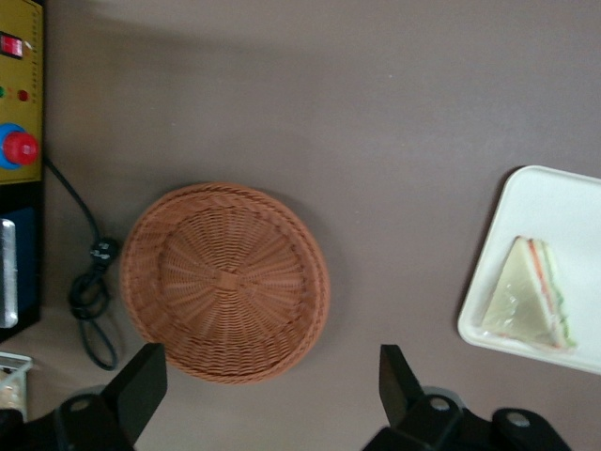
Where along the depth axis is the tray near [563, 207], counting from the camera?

49.0 centimetres or so.

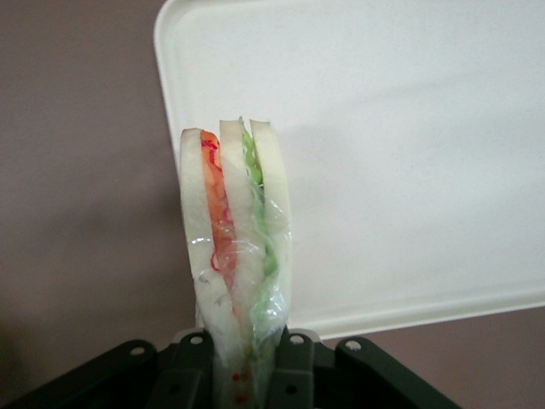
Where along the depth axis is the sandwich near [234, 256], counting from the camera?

13.4 centimetres or so.

